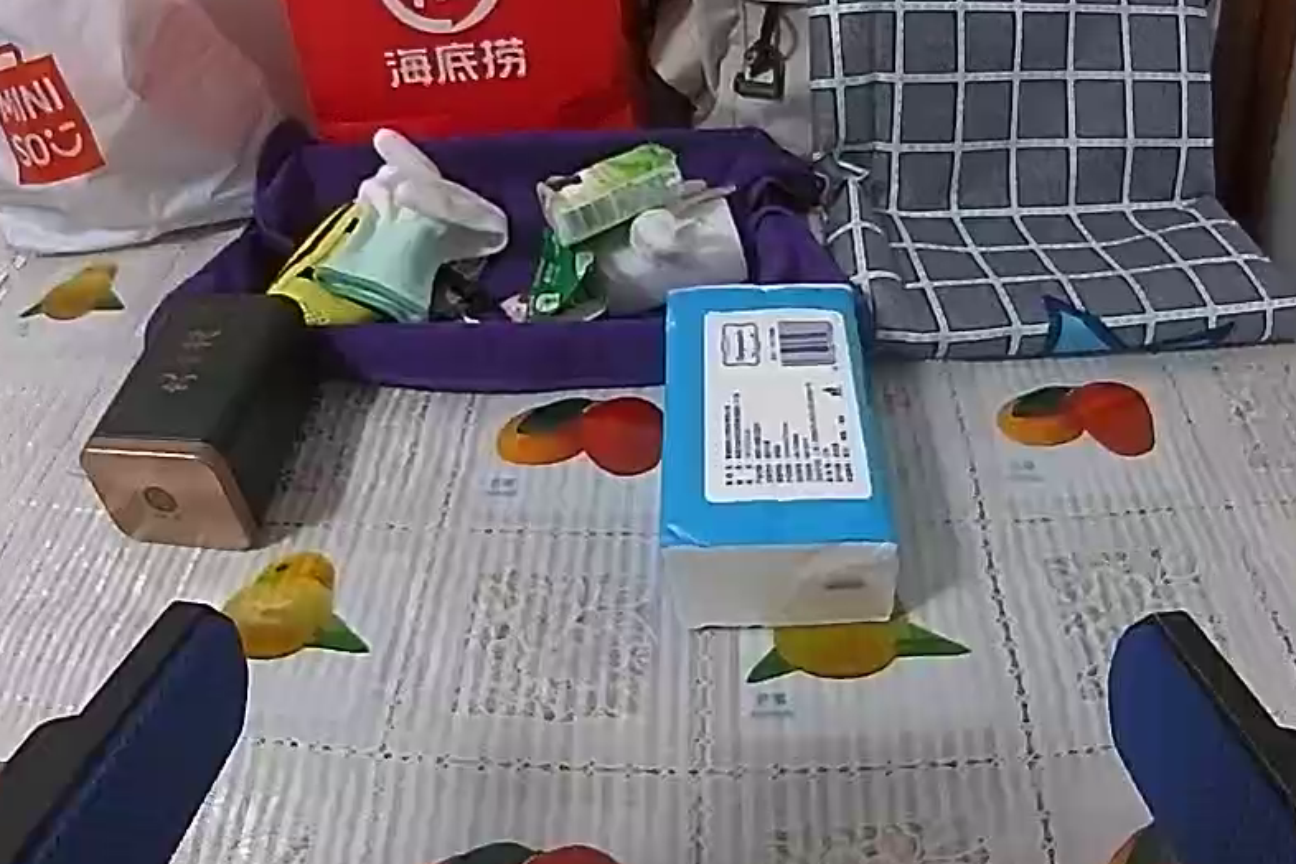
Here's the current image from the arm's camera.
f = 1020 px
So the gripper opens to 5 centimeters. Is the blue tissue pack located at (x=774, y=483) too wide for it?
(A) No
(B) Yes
B
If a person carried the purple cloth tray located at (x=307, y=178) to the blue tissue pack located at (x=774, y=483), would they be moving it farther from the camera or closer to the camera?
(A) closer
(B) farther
A
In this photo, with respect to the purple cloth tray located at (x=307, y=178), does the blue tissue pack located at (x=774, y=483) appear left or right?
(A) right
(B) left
A
